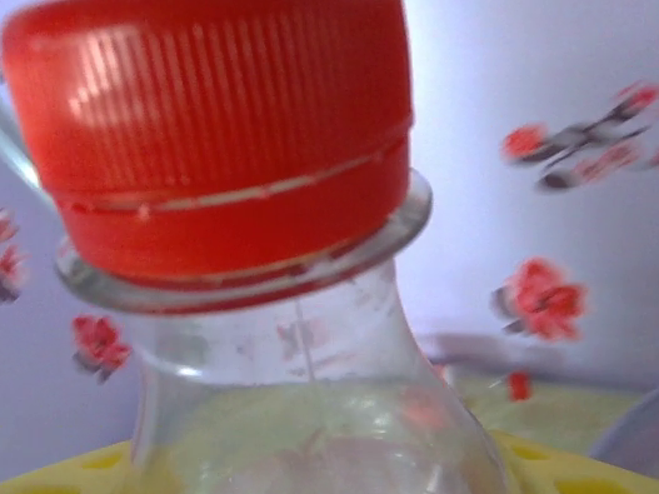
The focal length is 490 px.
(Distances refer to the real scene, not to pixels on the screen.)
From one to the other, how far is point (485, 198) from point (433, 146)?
6.6 cm

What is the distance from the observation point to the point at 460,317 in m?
0.556

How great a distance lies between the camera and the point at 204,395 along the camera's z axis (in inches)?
2.90

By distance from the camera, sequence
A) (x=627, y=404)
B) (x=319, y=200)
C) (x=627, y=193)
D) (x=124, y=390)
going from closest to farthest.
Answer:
(x=319, y=200), (x=627, y=193), (x=627, y=404), (x=124, y=390)

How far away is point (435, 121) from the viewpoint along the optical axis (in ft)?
1.326

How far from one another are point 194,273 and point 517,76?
350mm

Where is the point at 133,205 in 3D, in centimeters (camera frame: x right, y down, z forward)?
(-2.5, -0.5, 6.0)

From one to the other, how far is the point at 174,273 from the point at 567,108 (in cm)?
36.1

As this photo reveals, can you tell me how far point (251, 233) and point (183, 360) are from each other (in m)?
0.026

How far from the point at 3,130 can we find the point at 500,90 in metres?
0.630

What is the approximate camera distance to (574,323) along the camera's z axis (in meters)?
0.490

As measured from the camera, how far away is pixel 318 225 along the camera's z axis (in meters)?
0.064

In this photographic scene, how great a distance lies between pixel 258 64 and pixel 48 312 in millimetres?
763

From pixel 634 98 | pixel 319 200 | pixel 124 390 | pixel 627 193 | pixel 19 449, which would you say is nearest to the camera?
pixel 319 200

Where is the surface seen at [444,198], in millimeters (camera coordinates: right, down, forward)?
(104, -44, 452)

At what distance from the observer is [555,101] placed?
0.355m

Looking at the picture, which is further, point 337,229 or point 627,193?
point 627,193

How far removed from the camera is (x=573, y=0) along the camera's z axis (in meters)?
0.310

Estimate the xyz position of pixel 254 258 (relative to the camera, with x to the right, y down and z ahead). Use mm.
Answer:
(-10, 1, 63)

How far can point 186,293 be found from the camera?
65 millimetres

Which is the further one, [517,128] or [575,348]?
[575,348]

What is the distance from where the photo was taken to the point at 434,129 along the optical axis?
1.342 ft

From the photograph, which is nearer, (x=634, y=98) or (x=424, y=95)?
(x=634, y=98)
